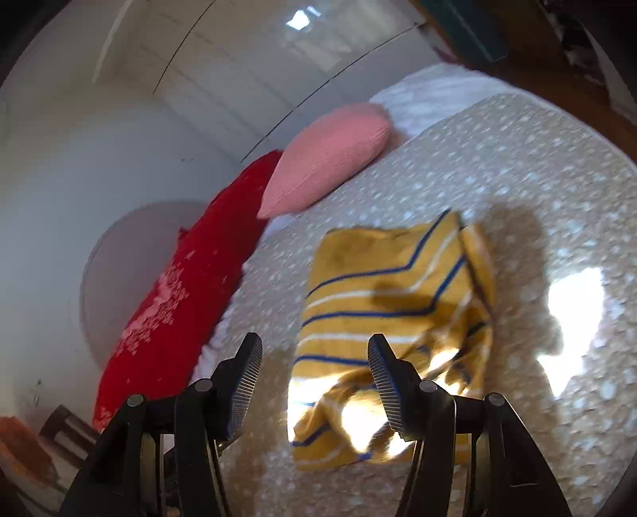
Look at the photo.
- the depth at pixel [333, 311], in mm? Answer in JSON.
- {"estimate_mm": 236}
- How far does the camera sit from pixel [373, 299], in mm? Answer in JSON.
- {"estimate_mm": 220}
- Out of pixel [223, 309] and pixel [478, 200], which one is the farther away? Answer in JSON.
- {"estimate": "pixel [223, 309]"}
